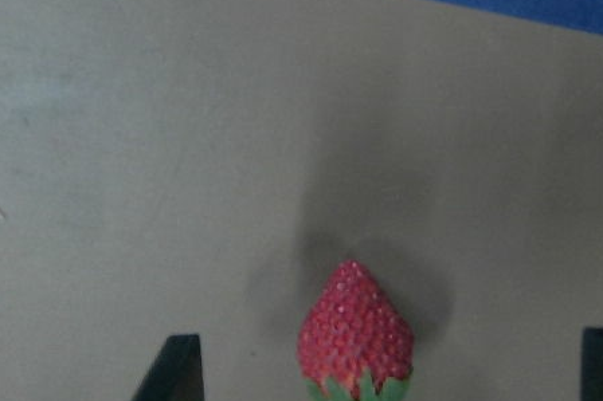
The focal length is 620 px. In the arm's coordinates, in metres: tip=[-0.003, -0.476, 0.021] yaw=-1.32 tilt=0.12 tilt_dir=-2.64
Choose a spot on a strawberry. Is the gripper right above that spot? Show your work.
Strawberry: at (355, 344)
Where the gripper would land: (387, 345)
Gap right in the image ~ -0.009 m
Gap up in the image ~ 0.001 m
Image right, in the arm's axes = (cos(yaw), sin(yaw)) = (cos(-1.32), sin(-1.32)) = (0.248, -0.969)
Image up, in the arm's axes = (-sin(yaw), cos(yaw)) = (0.969, 0.248)
Move = gap right * image right + gap up * image up = -0.009 * (0.248, -0.969) + 0.001 * (0.969, 0.248) = (-0.001, 0.009) m
Target = tip + move = (-0.003, -0.476) + (-0.001, 0.009) = (-0.004, -0.467) m
Distance to move = sqrt((-0.001)**2 + 0.009**2) = 0.009 m
Lined up (within 0.02 m)? 0.009 < 0.02, so yes
